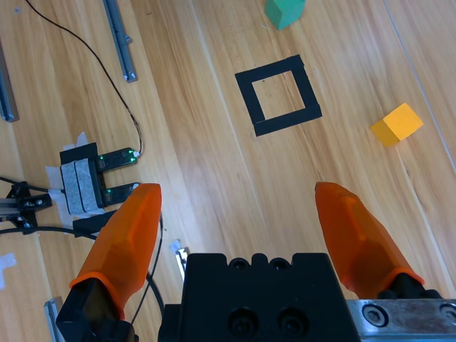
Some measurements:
To grasp the tape square, what opening width is needed?
0.101 m.
What's the depth to the tape square?
0.415 m.
